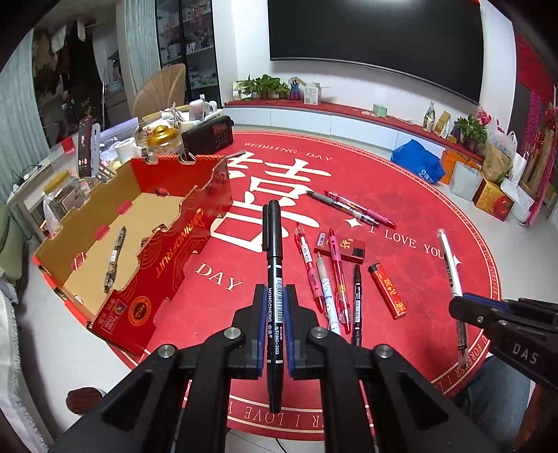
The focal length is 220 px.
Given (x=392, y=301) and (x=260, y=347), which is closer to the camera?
(x=260, y=347)

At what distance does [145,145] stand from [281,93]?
170.7 cm

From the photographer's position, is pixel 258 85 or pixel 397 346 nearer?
pixel 397 346

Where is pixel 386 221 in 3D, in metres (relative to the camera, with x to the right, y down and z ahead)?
(0.183, -0.028, 0.314)

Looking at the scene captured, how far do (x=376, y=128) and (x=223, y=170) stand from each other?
1562 millimetres

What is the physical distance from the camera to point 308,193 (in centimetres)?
37.5

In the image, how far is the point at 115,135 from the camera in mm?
468

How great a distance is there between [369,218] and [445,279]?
16.0 centimetres

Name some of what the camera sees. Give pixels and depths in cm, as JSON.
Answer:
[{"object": "box", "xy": [167, 244], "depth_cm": 21.6}, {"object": "red rug", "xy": [400, 216], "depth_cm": 33.3}]

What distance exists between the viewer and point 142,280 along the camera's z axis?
18.3cm

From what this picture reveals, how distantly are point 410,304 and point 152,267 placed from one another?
303mm

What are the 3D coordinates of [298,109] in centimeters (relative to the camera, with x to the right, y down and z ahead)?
(20.6, -108.1, 155.9)

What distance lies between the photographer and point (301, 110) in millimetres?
1547

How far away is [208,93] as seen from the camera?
1839 mm

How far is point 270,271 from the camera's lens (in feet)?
0.423

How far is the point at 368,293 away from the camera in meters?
0.237

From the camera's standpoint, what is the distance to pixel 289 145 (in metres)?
0.550
